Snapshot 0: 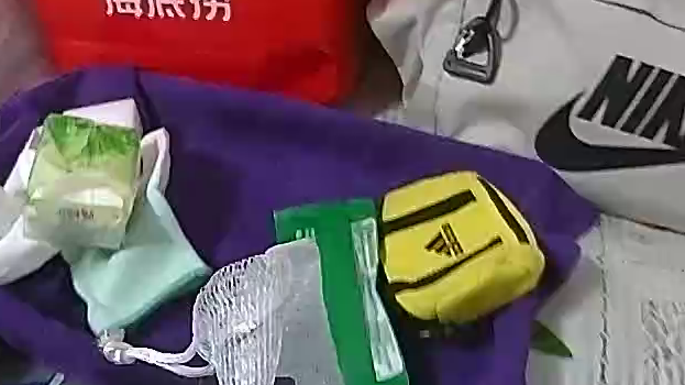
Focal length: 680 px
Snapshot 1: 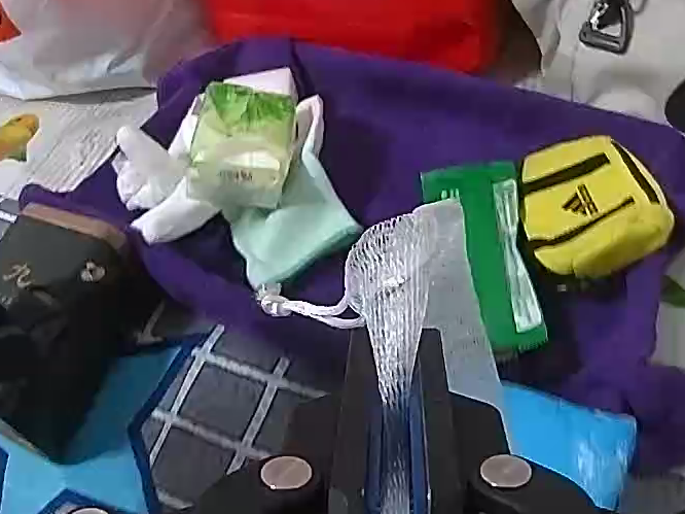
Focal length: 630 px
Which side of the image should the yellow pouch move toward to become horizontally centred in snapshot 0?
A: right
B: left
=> B
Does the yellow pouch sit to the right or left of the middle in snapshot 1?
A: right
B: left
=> A
